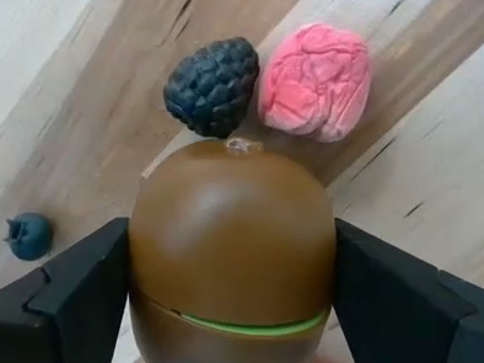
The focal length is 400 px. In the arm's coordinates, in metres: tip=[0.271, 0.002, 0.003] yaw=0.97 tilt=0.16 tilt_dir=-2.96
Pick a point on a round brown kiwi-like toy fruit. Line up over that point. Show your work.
Round brown kiwi-like toy fruit: at (231, 257)
Spot straight below the gripper: (235, 239)
Error right in the image: about 0.000 m
Error up in the image: about 0.006 m (measured in the arm's xy plane; from this camera angle, the point appears below the landing spot)
Image right, in the arm's axes = (cos(yaw), sin(yaw)) = (cos(0.97), sin(0.97)) = (0.565, 0.825)
Image up, in the arm's axes = (-sin(yaw), cos(yaw)) = (-0.825, 0.565)
Move = error right * image right + error up * image up = 0.000 * (0.565, 0.825) + 0.006 * (-0.825, 0.565) = (-0.005, 0.003) m
New position = tip + move = (0.271, 0.002) + (-0.005, 0.003) = (0.266, 0.005) m
Length of the move = sqrt((-0.005)^2 + 0.003^2) = 0.006 m
Lined up already (within 0.02 m)? 0.006 < 0.02, so yes
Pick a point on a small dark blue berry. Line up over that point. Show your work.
Small dark blue berry: at (30, 236)
Spot straight below the gripper: (235, 239)
Error right in the image: about -0.066 m
Error up in the image: about -0.006 m
Image right, in the arm's axes = (cos(yaw), sin(yaw)) = (cos(0.97), sin(0.97)) = (0.565, 0.825)
Image up, in the arm's axes = (-sin(yaw), cos(yaw)) = (-0.825, 0.565)
Move = error right * image right + error up * image up = -0.066 * (0.565, 0.825) + (-0.006) * (-0.825, 0.565) = (-0.032, -0.058) m
New position = tip + move = (0.271, 0.002) + (-0.032, -0.058) = (0.239, -0.056) m
Length of the move = sqrt((-0.032)^2 + (-0.058)^2) = 0.066 m
Lined up already (within 0.02 m)? 0.066 >= 0.02, so no
